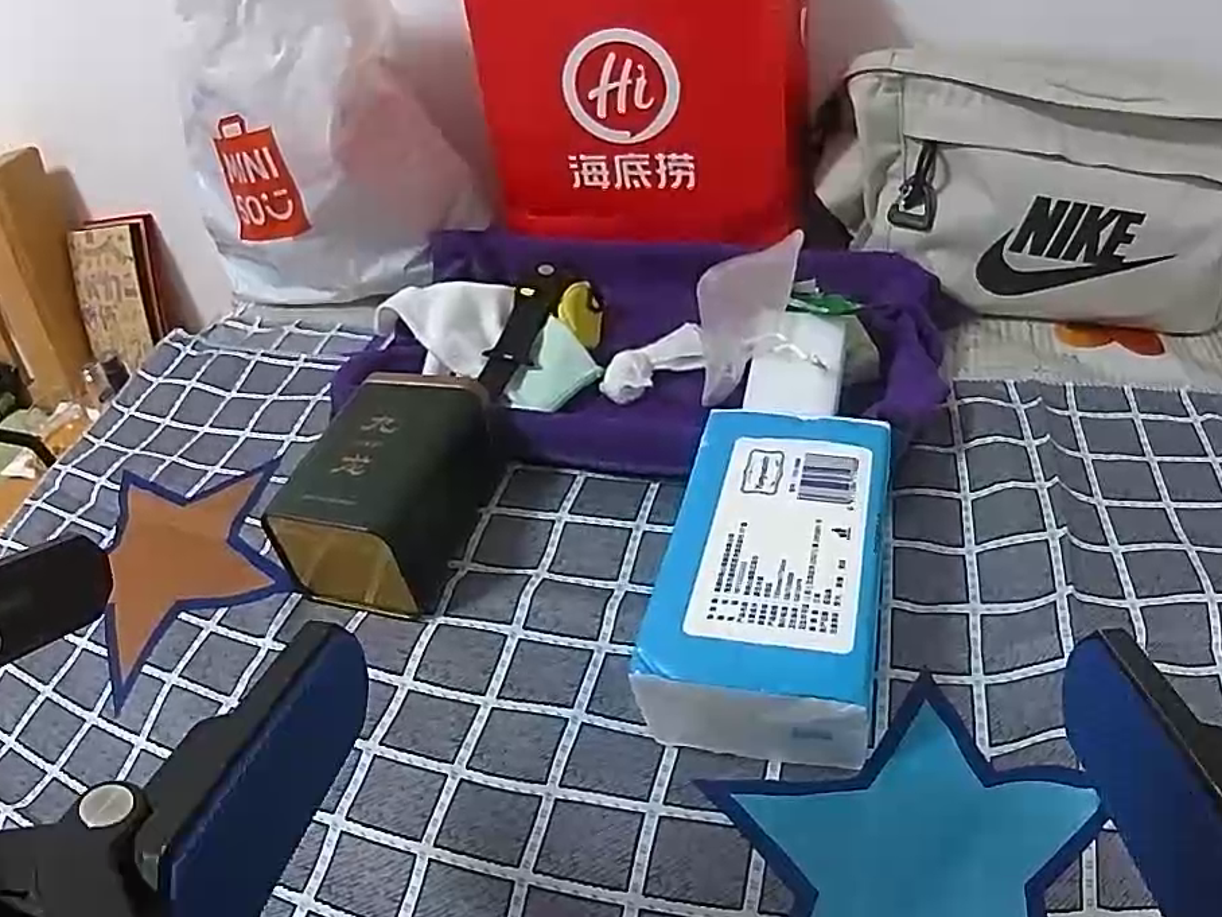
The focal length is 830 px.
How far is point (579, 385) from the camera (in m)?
0.503
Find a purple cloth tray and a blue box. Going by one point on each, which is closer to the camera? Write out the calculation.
Purple cloth tray: at (643, 283), depth ≈ 60.4 cm
Blue box: at (755, 653), depth ≈ 29.3 cm
Compare the depths: 29.3 < 60.4
Closer to the camera: blue box
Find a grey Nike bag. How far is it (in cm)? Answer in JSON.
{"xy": [1062, 191], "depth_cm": 50.8}
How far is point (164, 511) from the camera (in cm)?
43.8
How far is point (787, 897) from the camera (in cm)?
26.3
